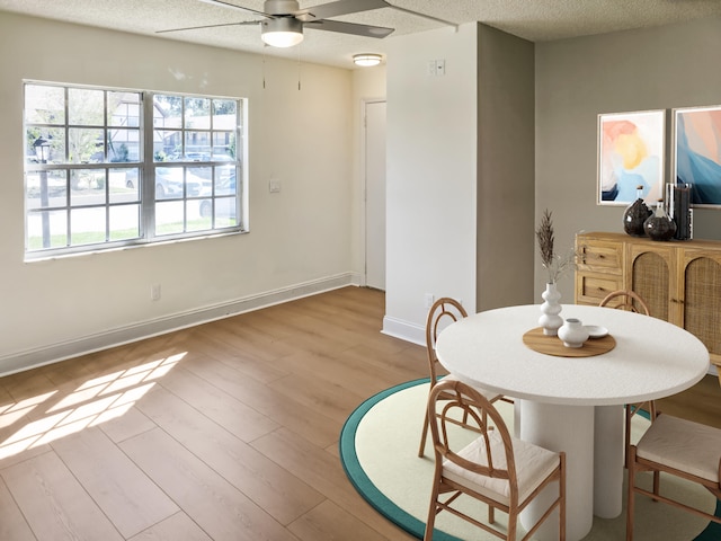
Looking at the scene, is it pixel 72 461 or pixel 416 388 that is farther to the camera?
pixel 416 388

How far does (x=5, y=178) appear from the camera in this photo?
396cm

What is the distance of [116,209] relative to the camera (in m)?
4.70

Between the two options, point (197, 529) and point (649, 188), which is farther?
point (649, 188)

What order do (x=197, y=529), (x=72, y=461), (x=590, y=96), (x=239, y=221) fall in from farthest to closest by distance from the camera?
(x=239, y=221), (x=590, y=96), (x=72, y=461), (x=197, y=529)

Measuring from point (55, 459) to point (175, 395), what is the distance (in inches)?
34.2

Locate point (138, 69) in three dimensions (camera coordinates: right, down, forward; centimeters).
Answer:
(-176, -159, 458)

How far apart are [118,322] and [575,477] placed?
373 centimetres

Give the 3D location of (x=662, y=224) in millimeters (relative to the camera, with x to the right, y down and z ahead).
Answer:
(1936, -292, 3713)

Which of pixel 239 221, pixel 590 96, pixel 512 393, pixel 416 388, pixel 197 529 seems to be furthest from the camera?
pixel 239 221

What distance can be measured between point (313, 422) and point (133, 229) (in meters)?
2.52

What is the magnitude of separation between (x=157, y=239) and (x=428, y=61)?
105 inches

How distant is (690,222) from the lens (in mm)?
3742

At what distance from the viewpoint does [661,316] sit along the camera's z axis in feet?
12.3

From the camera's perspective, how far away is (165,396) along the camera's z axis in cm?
371

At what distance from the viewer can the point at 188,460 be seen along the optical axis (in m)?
2.92

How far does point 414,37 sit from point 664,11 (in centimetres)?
170

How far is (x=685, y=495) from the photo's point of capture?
2.53 meters

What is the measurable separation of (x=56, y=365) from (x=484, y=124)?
3582mm

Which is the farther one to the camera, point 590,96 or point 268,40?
point 590,96

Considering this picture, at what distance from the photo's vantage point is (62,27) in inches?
162

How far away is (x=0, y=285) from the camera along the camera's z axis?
4.00 metres

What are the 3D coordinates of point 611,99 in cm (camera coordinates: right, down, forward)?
(188, -128, 435)
